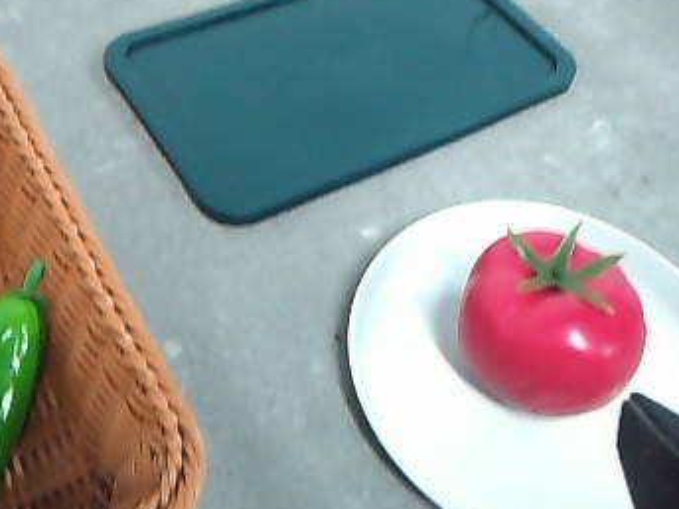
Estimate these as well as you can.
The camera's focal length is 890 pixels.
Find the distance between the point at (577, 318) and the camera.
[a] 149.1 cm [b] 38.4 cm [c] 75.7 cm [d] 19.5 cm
b
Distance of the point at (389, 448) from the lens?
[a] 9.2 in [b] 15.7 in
b
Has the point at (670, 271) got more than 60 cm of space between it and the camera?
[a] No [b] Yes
a
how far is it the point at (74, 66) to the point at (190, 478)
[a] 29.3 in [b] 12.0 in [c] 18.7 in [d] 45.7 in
b
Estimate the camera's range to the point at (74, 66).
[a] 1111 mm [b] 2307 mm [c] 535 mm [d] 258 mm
c
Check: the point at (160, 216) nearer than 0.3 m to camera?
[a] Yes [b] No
b
